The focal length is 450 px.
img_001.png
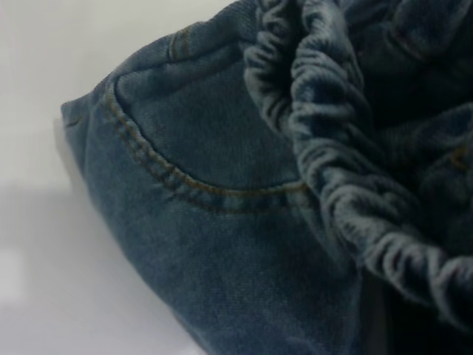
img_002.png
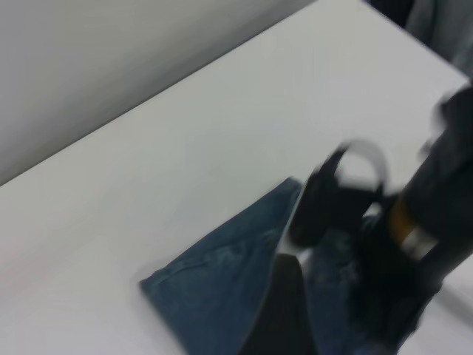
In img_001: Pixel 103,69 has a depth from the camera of 275 millimetres.
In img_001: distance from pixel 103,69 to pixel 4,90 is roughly 55 millimetres
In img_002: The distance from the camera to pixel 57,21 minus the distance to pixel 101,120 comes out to -140 millimetres.
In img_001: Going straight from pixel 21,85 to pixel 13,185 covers 58 millimetres.
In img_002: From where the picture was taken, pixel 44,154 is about 561 millimetres away.
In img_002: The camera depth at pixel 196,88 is 611 millimetres.
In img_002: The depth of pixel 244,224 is 506 millimetres.
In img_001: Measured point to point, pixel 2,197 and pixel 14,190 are 7 millimetres apart.
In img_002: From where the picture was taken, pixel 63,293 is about 455 millimetres away.
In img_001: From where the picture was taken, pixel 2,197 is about 243 millimetres away.
